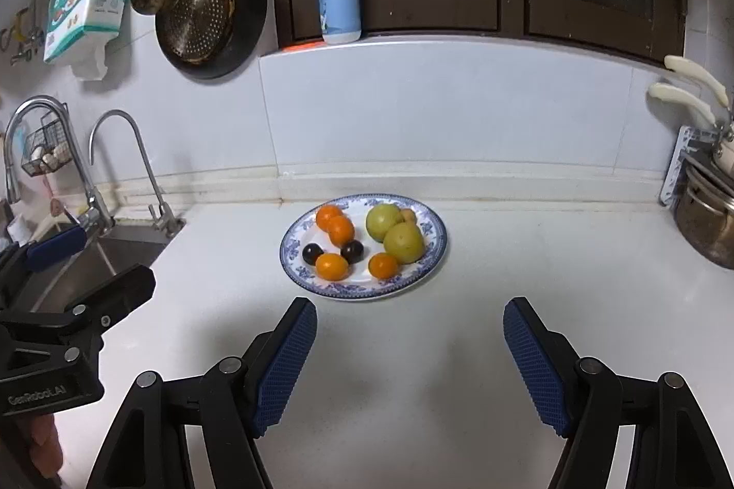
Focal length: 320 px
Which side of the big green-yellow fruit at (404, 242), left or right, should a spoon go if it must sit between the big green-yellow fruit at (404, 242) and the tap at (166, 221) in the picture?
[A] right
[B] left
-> B
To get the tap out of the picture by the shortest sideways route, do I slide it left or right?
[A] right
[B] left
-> B
